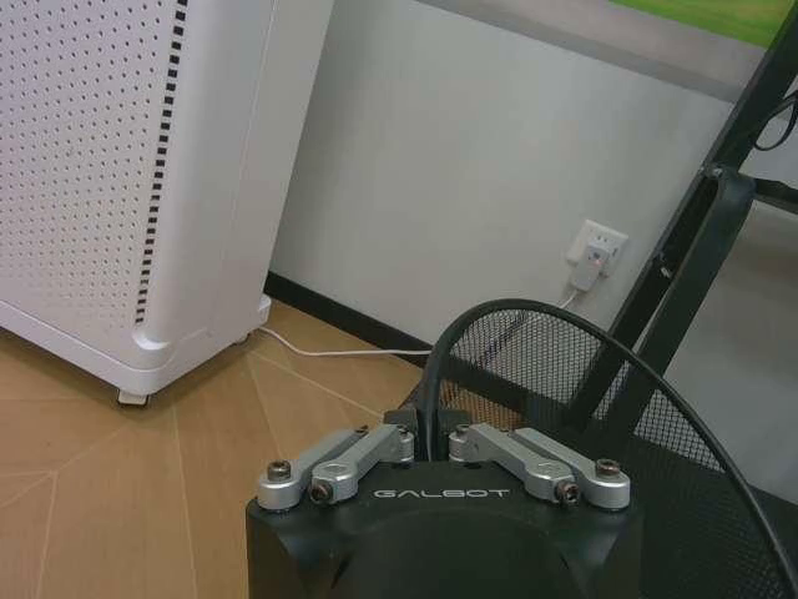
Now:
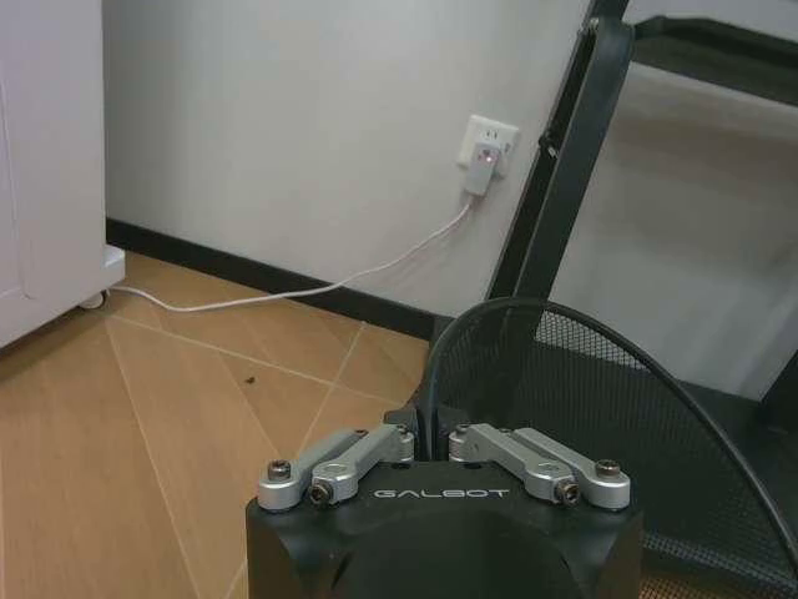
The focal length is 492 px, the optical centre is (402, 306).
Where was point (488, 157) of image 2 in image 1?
[597, 260]
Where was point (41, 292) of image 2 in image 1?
[217, 331]
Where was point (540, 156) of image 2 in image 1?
[651, 270]
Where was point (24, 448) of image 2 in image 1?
[195, 460]
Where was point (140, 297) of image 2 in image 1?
[273, 338]
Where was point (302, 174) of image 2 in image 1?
[425, 249]
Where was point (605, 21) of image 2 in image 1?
[727, 172]
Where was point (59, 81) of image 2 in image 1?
[268, 173]
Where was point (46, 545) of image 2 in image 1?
[217, 546]
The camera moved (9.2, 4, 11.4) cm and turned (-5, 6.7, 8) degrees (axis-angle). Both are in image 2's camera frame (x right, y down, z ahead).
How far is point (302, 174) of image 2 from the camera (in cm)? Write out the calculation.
Match in image 1: (425, 249)
Lens distortion: small
Without the rotation = (425, 249) rotated by (5, -6.7, -8) degrees = (356, 206)
Parallax in x = 356 - 302 = 54 px
Pixels from centre = 356 - 402 = -46 px
Depth = (focal length · move right - pixels from centre · move ahead) / parallax = (492 · 9.2 - (-46) · 11.4) / 54 = (4526.4 - (-524.4)) / 54 = 5050.8 / 54 = 93.5 cm
